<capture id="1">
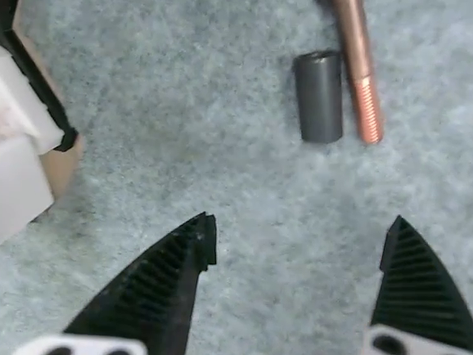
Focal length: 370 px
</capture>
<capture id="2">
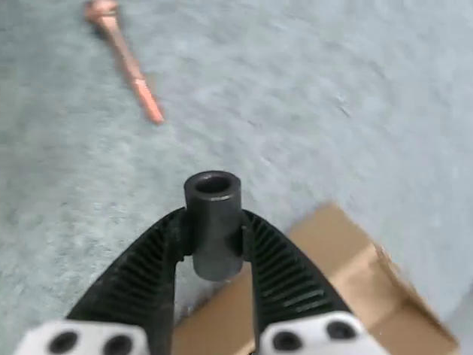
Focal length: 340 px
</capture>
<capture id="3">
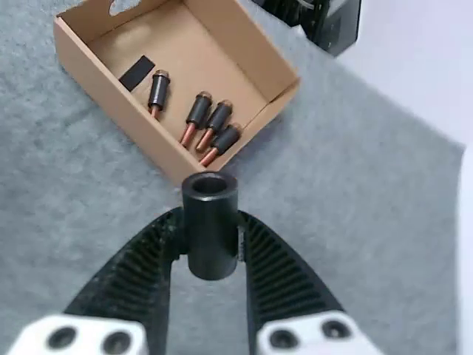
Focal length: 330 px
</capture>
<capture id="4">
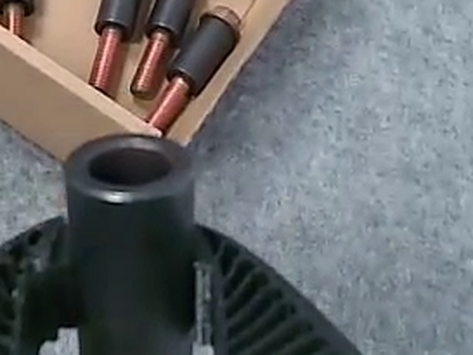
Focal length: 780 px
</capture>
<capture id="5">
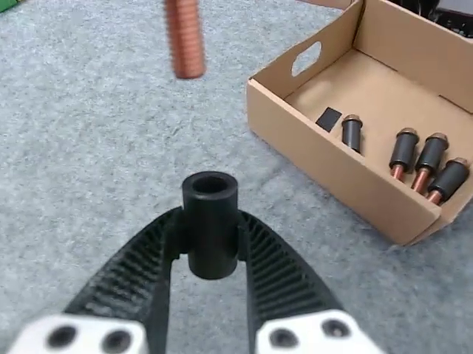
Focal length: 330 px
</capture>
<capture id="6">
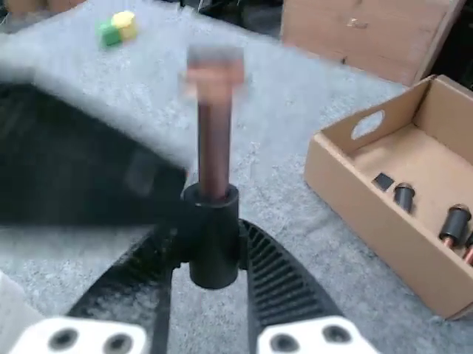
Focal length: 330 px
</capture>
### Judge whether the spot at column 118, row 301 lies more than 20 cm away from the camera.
no

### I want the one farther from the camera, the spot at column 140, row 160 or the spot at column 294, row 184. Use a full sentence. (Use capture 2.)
Seen from the camera, of the spot at column 140, row 160 and the spot at column 294, row 184 the further one is the spot at column 294, row 184.

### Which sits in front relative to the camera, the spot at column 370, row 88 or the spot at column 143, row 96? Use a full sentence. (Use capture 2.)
When the spot at column 370, row 88 and the spot at column 143, row 96 are compared by distance to the camera, the closer is the spot at column 143, row 96.

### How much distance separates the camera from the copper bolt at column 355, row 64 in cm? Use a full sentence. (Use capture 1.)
The copper bolt at column 355, row 64 lies at roughly 15.2 cm from the camera.

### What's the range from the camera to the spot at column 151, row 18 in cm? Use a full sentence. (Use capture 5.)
Along the camera's viewing axis, the spot at column 151, row 18 is 47.4 cm out.

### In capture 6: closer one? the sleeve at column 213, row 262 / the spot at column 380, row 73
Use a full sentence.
Between the sleeve at column 213, row 262 and the spot at column 380, row 73, the one closer to the camera is the sleeve at column 213, row 262.

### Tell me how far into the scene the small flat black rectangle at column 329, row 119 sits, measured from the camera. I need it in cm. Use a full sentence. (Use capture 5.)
The small flat black rectangle at column 329, row 119 appears at a camera distance of 33.9 cm.

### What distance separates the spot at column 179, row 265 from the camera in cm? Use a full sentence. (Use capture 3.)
The spot at column 179, row 265 appears at a camera distance of 34.9 cm.

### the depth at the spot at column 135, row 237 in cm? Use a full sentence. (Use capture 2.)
Seen from the camera, the spot at column 135, row 237 lies at a depth of 25.6 cm.

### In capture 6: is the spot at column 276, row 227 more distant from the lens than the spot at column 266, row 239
yes

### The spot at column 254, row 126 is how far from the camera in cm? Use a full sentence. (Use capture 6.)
Relative to the camera, the spot at column 254, row 126 sits at a depth of 43.5 cm.

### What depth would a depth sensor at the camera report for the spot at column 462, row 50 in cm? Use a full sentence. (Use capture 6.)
The spot at column 462, row 50 has a depth from the camera of 119.5 cm.

